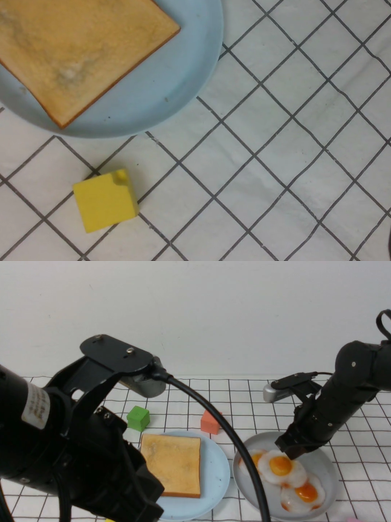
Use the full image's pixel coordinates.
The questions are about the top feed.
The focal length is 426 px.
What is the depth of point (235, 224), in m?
0.35
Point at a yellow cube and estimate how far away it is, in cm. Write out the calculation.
Location: (104, 200)
Edge pixels: (98, 176), (114, 224)
Size in the image = sqrt((114 - 98)**2 + (224 - 176)**2) = 51 px
Actual size ~ 3.5 cm
Depth = focal length * actual size / size in the image = 426 * 3.5 / 51 = 29.2 cm
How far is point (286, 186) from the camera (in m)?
0.36
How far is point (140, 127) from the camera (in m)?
0.33
